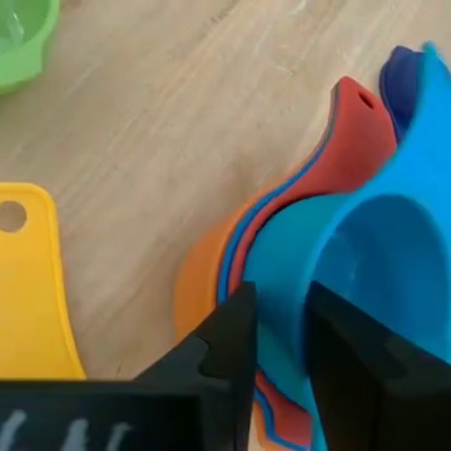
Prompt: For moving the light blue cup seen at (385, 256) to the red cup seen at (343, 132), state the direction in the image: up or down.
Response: Up.

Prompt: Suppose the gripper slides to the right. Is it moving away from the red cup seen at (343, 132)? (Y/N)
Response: N.

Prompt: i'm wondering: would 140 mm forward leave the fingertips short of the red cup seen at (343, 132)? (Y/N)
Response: N.

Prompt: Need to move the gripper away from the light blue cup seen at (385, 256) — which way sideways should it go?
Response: Left.

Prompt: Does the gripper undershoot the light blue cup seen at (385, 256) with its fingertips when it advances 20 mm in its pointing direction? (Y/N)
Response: Y.

